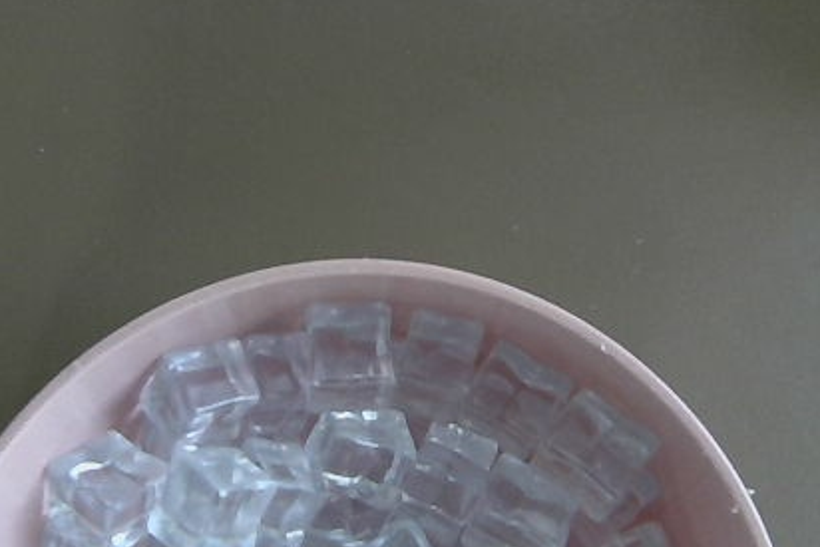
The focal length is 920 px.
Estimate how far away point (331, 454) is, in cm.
24.7
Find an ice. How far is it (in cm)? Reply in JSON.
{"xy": [104, 484], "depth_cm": 23.1}
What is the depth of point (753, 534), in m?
0.21
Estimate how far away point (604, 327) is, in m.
0.31
